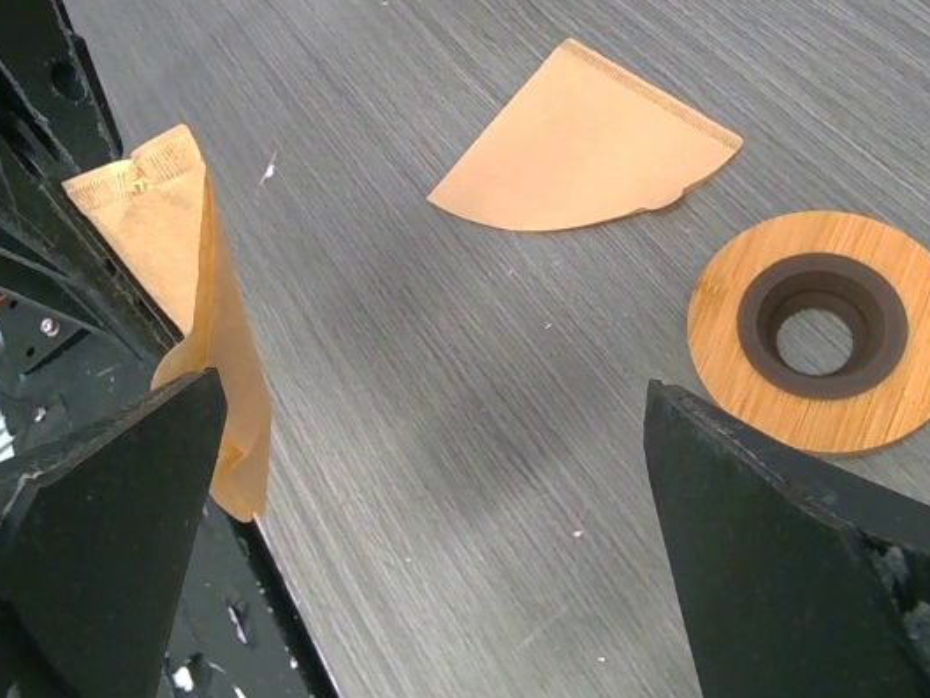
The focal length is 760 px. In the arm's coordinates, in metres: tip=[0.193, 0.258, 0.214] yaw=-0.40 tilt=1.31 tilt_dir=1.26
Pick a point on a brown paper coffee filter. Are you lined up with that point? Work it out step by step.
Brown paper coffee filter: pixel (591, 152)
Going straight down, the gripper lands at: (591, 526)
Error right in the image ≈ 0.016 m
Error up in the image ≈ 0.181 m
Image right, in the arm's axes = (cos(yaw), sin(yaw)) = (cos(-0.40), sin(-0.40)) = (0.921, -0.389)
Image up, in the arm's axes = (-sin(yaw), cos(yaw)) = (0.389, 0.921)
Move = error right * image right + error up * image up = 0.016 * (0.921, -0.389) + 0.181 * (0.389, 0.921) = (0.085, 0.160) m
Target = tip + move = (0.193, 0.258) + (0.085, 0.160) = (0.278, 0.418) m
Distance to move = sqrt(0.085^2 + 0.160^2) = 0.181 m
Lined up (within 0.02 m)? 0.181 >= 0.02, so no
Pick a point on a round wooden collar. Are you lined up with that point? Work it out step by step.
Round wooden collar: pixel (835, 262)
Going straight down, the gripper lands at: (591, 526)
Error right in the image ≈ 0.109 m
Error up in the image ≈ 0.094 m
Image right, in the arm's axes = (cos(yaw), sin(yaw)) = (cos(-0.40), sin(-0.40)) = (0.921, -0.389)
Image up, in the arm's axes = (-sin(yaw), cos(yaw)) = (0.389, 0.921)
Move = error right * image right + error up * image up = 0.109 * (0.921, -0.389) + 0.094 * (0.389, 0.921) = (0.137, 0.044) m
Target = tip + move = (0.193, 0.258) + (0.137, 0.044) = (0.330, 0.302) m
Distance to move = sqrt(0.137^2 + 0.044^2) = 0.144 m
Lined up (within 0.02 m)? 0.144 >= 0.02, so no
